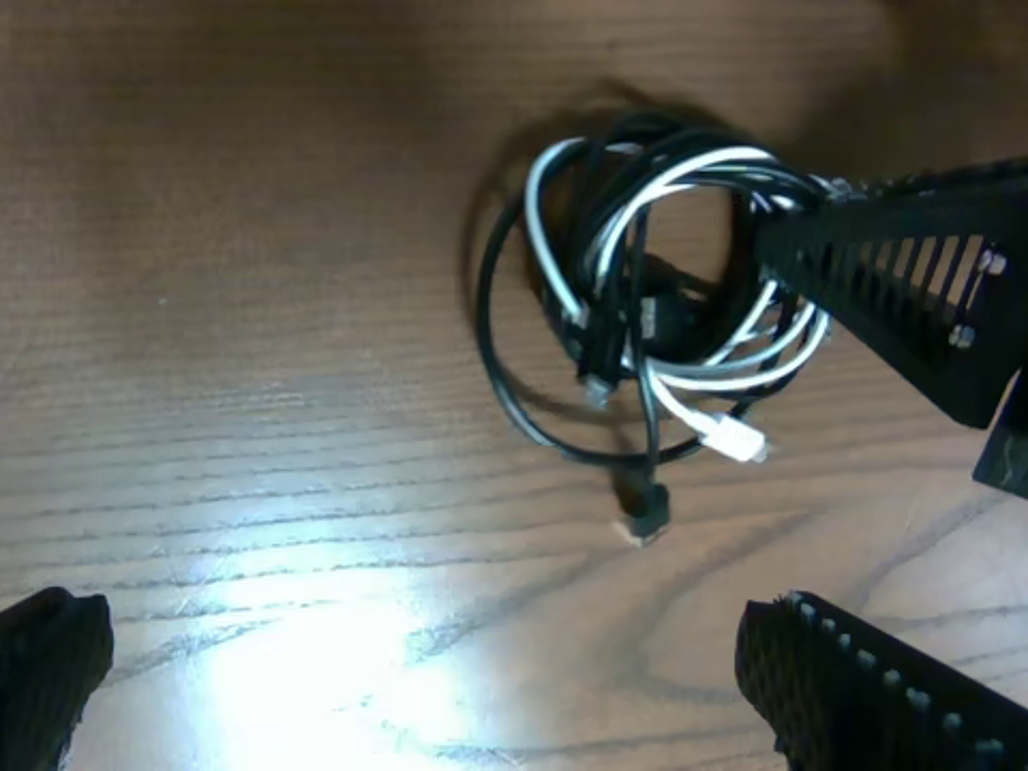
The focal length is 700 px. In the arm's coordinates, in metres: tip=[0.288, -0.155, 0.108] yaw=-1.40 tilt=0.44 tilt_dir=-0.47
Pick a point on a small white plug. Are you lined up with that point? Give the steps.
Small white plug: pixel (735, 440)
Spot straight below the gripper: (319, 455)
Offset right in the image ~ 0.138 m
Offset up in the image ~ 0.002 m
Image right, in the arm's axes = (cos(yaw), sin(yaw)) = (cos(-1.40), sin(-1.40)) = (0.170, -0.985)
Image up, in the arm's axes = (-sin(yaw), cos(yaw)) = (0.985, 0.170)
Move = offset right * image right + offset up * image up = 0.138 * (0.170, -0.985) + 0.002 * (0.985, 0.170) = (0.025, -0.136) m
Target = tip + move = (0.288, -0.155) + (0.025, -0.136) = (0.313, -0.291) m
Distance to move = sqrt(0.025**2 + (-0.136)**2) = 0.138 m
Lined up (within 0.02 m)? 0.138 >= 0.02, so no
